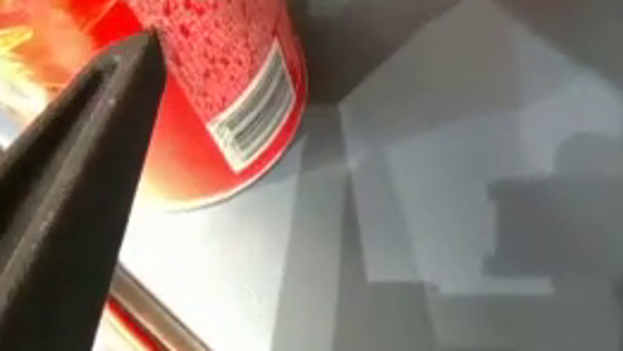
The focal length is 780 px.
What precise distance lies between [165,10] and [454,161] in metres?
0.112

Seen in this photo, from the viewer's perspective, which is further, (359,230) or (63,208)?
(359,230)

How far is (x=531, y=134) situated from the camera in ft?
0.715

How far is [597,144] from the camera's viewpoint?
0.214 meters

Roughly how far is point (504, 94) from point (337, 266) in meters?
0.069

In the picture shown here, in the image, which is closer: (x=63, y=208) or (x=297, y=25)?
(x=63, y=208)

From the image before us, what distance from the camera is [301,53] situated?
22.6cm

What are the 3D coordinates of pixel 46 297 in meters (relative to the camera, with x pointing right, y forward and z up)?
(-0.027, 0.088, -0.012)

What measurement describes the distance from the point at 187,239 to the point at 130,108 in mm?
116

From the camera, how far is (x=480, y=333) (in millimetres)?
204

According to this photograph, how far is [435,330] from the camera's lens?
20.6cm

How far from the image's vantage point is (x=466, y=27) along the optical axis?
9.07 inches

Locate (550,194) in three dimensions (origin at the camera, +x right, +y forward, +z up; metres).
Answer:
(0.066, 0.212, -0.005)

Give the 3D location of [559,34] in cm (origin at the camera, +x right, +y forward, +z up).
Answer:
(7.5, 22.6, 4.2)

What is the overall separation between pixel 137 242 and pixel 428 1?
0.359ft

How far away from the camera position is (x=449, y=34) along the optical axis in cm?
23.0

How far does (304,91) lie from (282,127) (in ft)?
0.063

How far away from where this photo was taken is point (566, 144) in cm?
21.5

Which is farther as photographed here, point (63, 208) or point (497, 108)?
point (497, 108)

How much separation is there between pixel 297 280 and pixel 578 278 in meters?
0.075

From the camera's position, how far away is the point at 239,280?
21.7 centimetres
